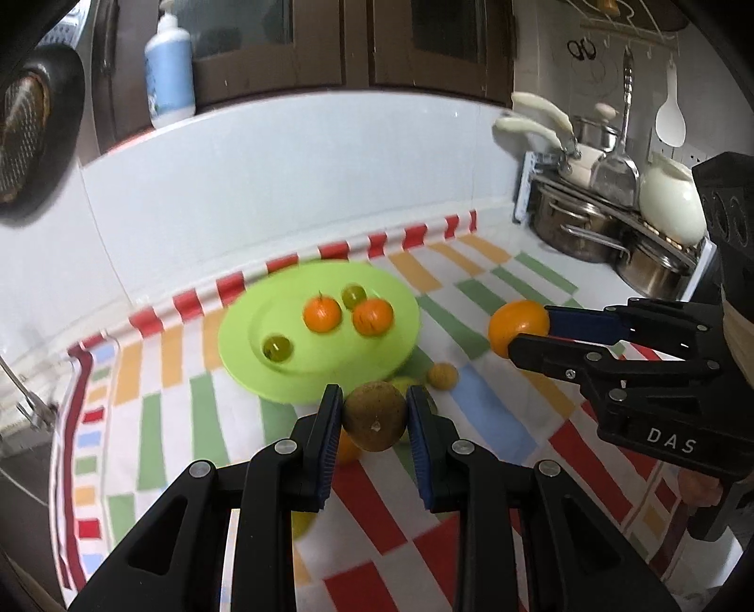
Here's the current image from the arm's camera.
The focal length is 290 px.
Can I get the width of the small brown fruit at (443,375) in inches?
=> 1.1
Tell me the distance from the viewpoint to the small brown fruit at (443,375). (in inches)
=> 9.4
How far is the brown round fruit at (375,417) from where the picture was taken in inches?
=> 4.0
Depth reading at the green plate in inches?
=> 10.9
